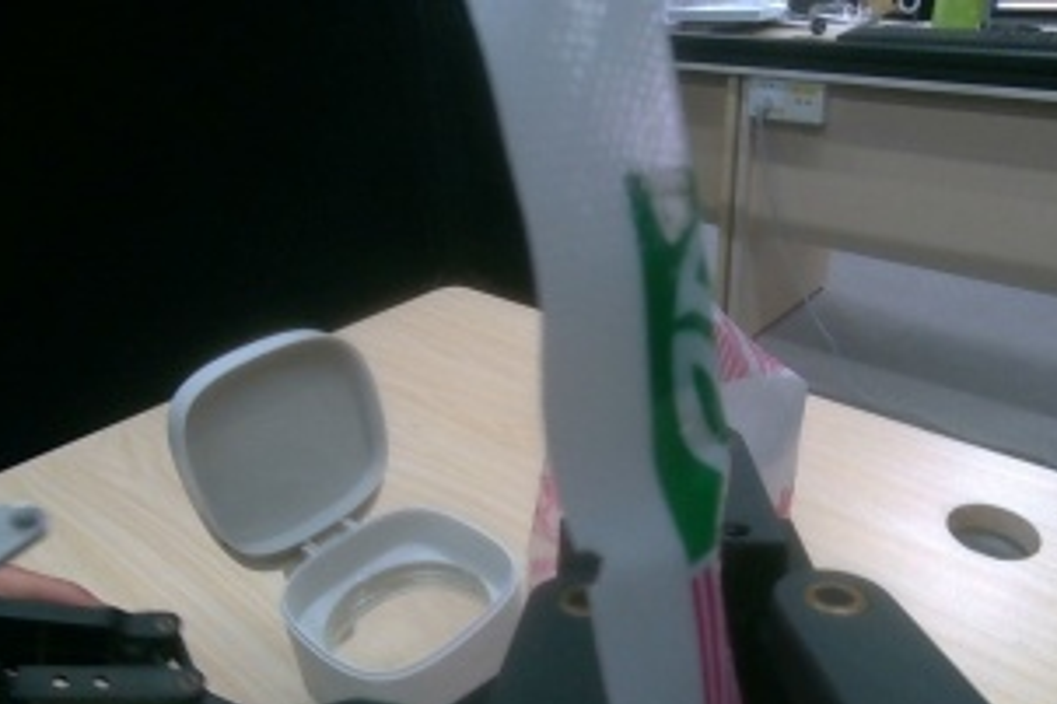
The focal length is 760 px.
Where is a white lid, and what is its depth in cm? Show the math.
Position in the image: (278, 443)
Edges: (187, 493), (375, 399)
Apparent size = sqrt((375 - 187)^2 + (493 - 399)^2) = 210 px
Real size ≈ 7.6 cm
Depth = focal length * real size / apparent size = 760 * 7.6 / 210 = 27.5 cm
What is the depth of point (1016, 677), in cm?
34.6
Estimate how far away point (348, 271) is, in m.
0.989
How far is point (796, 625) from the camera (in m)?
0.069
